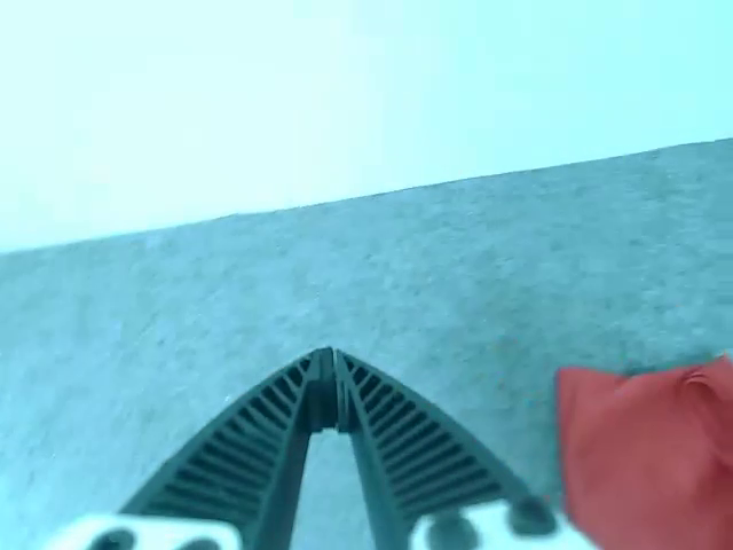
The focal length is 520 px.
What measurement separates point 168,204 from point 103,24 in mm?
171

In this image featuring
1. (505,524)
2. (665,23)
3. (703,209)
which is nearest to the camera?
(505,524)

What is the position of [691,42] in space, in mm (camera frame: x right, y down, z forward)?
(249, -177, 393)

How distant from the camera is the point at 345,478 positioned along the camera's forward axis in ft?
1.180

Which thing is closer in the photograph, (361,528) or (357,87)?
(361,528)

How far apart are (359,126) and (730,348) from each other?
12.85 inches

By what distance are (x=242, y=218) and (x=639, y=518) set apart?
0.393 metres

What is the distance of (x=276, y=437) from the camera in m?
0.100

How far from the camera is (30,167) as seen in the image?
427mm

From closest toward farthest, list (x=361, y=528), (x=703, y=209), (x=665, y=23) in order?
(x=361, y=528) < (x=665, y=23) < (x=703, y=209)

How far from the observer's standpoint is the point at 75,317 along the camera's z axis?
45.7cm

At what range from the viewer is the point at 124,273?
1.565 ft

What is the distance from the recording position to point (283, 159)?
0.446m

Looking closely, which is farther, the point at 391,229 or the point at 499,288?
the point at 391,229

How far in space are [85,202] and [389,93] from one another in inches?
11.29

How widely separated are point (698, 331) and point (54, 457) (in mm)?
492

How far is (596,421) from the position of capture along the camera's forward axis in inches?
13.95

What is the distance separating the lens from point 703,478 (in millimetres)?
318

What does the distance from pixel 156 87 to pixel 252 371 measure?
0.224 meters

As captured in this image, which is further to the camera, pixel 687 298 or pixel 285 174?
pixel 285 174

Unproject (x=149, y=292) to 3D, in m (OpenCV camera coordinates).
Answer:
(-0.192, 0.015, 0.462)

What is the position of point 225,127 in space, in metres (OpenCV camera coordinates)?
(-0.111, -0.118, 0.413)

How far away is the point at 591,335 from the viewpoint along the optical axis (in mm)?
394
